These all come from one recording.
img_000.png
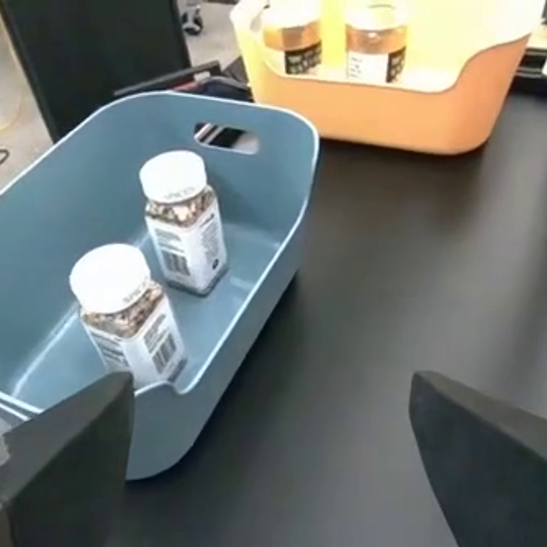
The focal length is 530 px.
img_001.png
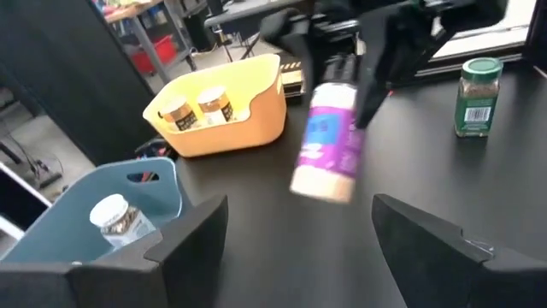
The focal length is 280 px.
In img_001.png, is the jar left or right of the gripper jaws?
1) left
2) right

2)

